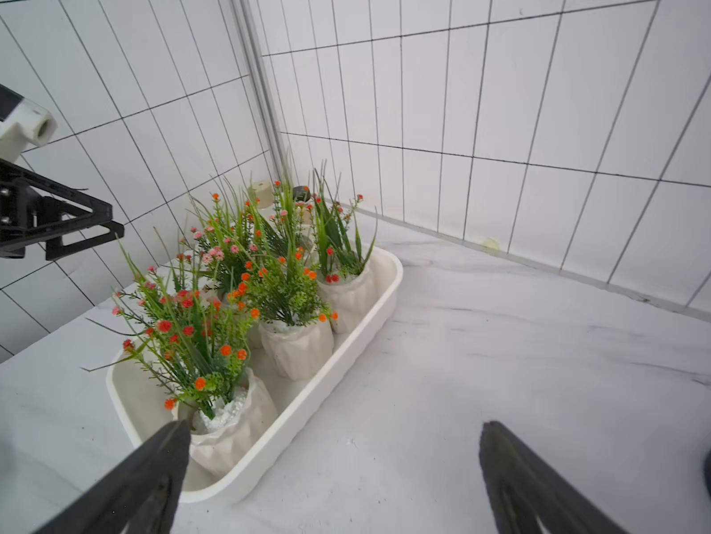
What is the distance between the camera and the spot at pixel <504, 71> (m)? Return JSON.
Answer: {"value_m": 0.405}
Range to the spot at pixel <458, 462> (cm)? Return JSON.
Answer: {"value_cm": 29.7}
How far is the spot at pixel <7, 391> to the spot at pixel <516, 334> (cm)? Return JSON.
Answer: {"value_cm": 75.7}
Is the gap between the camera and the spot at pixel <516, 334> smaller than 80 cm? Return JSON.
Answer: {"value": true}
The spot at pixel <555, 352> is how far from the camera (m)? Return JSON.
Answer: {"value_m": 0.369}
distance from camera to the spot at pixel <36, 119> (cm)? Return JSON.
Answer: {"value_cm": 26.3}
